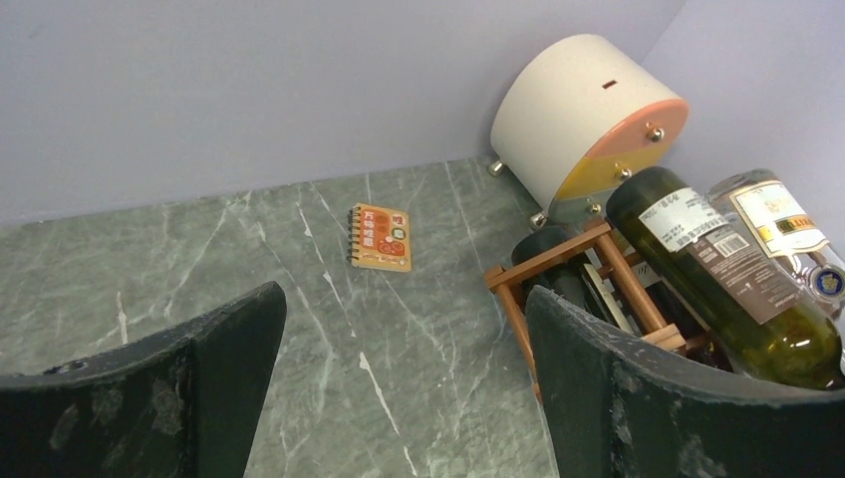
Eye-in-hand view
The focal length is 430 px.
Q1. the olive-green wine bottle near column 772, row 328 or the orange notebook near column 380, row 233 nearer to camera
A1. olive-green wine bottle

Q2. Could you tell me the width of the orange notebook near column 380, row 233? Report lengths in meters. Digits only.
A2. 0.083

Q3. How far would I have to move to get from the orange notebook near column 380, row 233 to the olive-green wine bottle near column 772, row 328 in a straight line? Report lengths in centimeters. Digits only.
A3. 43.2

